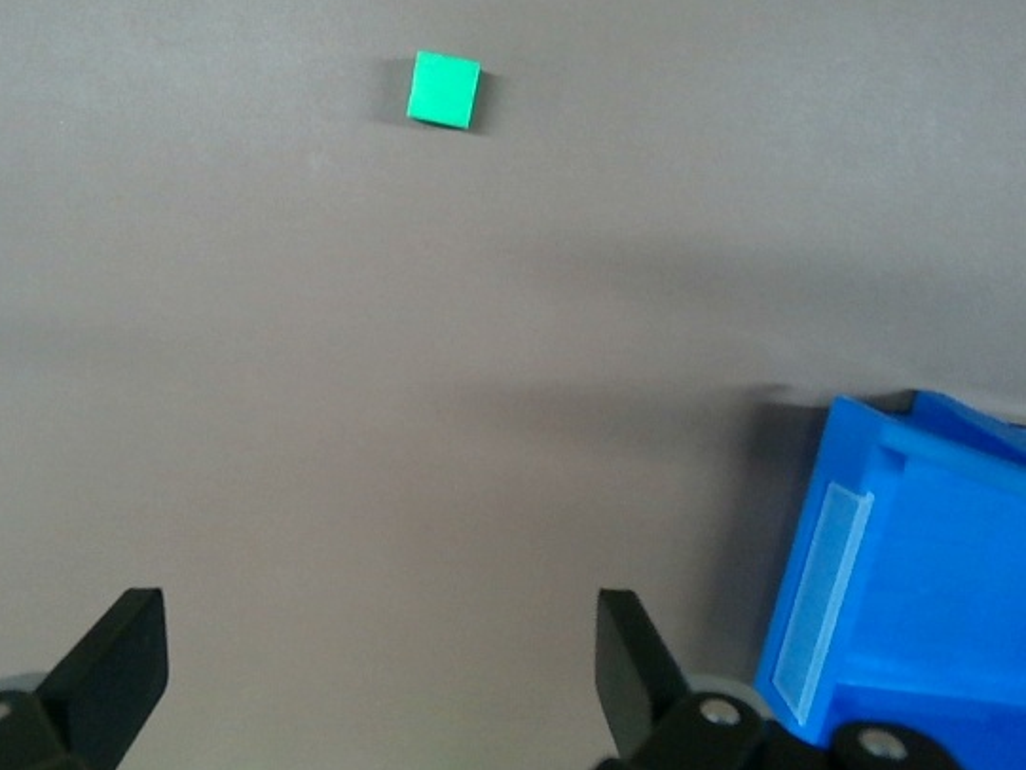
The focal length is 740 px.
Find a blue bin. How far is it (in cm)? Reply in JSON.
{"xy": [897, 624], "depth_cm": 50.4}
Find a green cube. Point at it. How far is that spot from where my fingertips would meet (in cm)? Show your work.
Where the fingertips would meet: pixel (378, 634), depth ≈ 16.4 cm
Green cube: pixel (442, 84), depth ≈ 39.0 cm
Forward = object depth - fingertip depth = 39.0 - 16.4 = 22.6 cm
Right of the fingertips ≈ 2.0 cm
Down from the fingertips ≈ -20.7 cm
Straight-line distance = √(forward² + right² + down²) = √(22.6² + 2.0² + (-20.7)²) = 30.7 cm
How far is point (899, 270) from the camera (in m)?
0.442
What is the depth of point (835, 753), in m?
0.095
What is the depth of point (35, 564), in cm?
53.1
